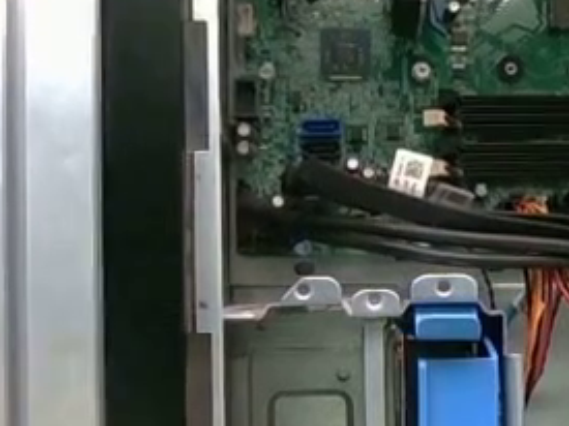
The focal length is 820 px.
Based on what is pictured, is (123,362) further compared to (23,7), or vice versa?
(23,7)

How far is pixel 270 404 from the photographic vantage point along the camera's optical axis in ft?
1.187

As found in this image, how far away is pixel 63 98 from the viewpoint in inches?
15.26

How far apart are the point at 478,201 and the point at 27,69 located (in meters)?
0.209

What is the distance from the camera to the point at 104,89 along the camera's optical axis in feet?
0.669

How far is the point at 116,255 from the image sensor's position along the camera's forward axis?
199 mm

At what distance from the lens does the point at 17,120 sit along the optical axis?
0.389 m

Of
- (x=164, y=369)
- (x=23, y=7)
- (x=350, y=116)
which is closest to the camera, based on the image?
(x=164, y=369)

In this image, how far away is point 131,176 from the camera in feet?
0.659

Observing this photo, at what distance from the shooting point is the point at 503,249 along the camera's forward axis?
27.6 cm

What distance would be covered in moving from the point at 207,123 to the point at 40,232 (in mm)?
199

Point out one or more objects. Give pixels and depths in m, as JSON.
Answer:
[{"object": "disk", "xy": [454, 393], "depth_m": 0.205}, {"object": "drive cage", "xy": [305, 393], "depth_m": 0.361}]

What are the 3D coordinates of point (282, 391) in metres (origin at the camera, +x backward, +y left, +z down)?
(-0.362, 0.001, 0.079)

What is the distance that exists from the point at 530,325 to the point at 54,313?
211 millimetres

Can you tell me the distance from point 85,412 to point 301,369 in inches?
3.82

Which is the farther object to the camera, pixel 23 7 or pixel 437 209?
pixel 23 7

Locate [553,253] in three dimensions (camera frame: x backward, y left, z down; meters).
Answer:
(-0.277, -0.094, 0.014)

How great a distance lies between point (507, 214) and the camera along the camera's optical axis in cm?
28.3
